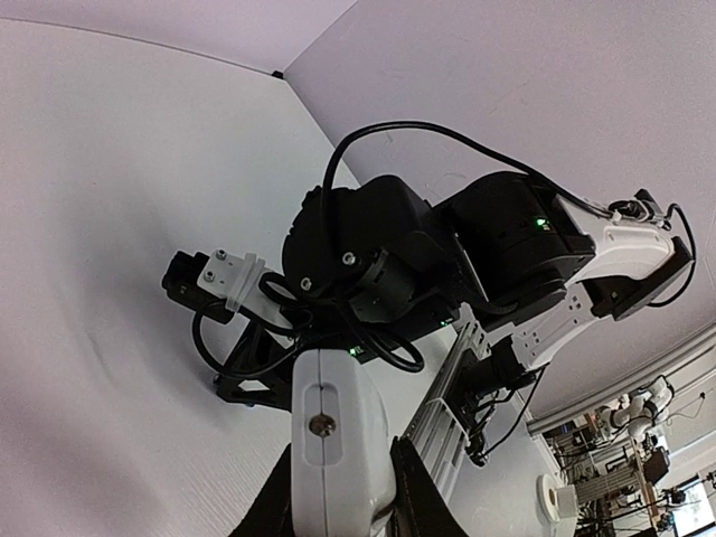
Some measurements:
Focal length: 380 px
Question: How much larger is the depth of point (288, 359) than that of the remote at (333, 448)? Answer in m. Reply in plain English.
Answer: The front-to-back separation from the remote at (333, 448) back to point (288, 359) is 0.174 m.

Question: How much larger is the depth of point (534, 397) than that of point (142, 47)? Answer in m. Reply in plain English.
Answer: The front-to-back separation from point (142, 47) back to point (534, 397) is 0.288 m.

Question: How much larger is the depth of point (589, 418) than that of point (572, 84)? Answer in m. Reply in plain English.
Answer: The front-to-back separation from point (572, 84) back to point (589, 418) is 1.397 m.

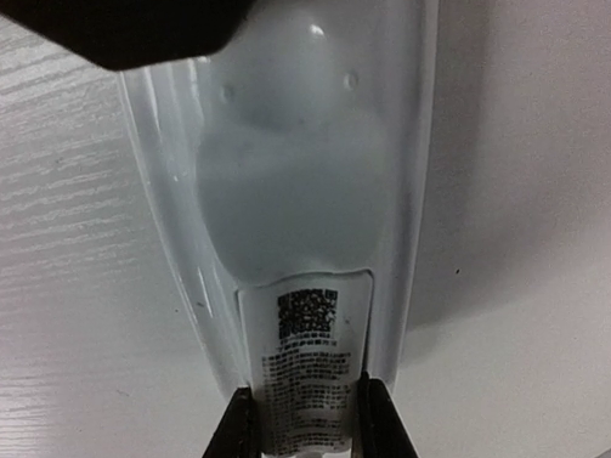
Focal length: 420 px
Question: How much larger is the depth of point (426, 167) than that of the remote control at (303, 150)? Answer in m. Reply in plain English.
Answer: The front-to-back separation from the remote control at (303, 150) back to point (426, 167) is 0.022 m.

Question: How much larger is the depth of point (167, 436) than that of point (66, 55)? Answer in m. Reply in plain English.
Answer: The front-to-back separation from point (66, 55) back to point (167, 436) is 0.075 m.

